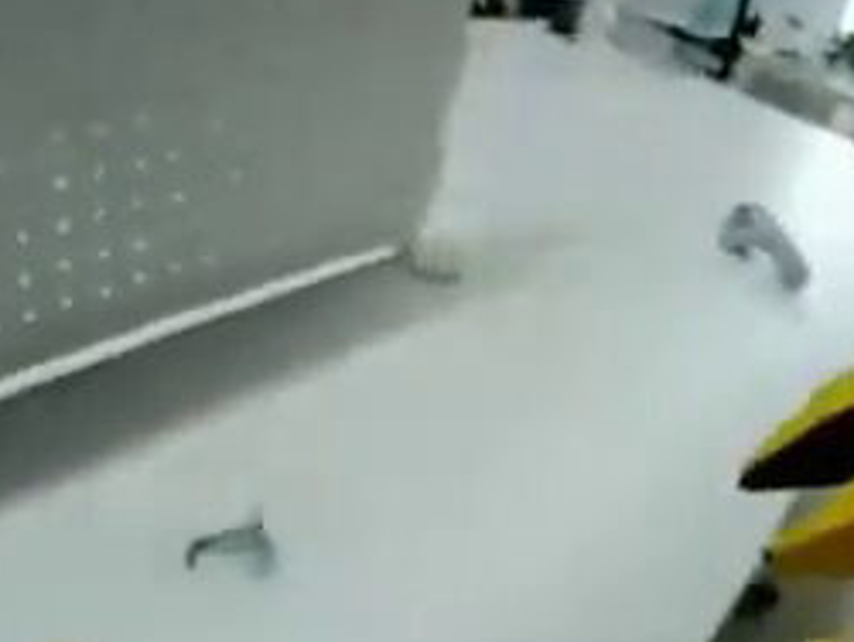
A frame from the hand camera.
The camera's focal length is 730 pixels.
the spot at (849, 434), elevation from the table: 190 mm
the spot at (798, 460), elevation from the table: 177 mm
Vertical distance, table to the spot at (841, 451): 184 mm
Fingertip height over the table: 183 mm
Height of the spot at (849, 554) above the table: 190 mm
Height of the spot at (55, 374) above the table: 0 mm
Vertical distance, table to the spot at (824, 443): 185 mm
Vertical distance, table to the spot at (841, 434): 189 mm
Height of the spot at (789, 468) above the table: 174 mm
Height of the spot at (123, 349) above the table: 0 mm
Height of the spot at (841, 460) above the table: 181 mm
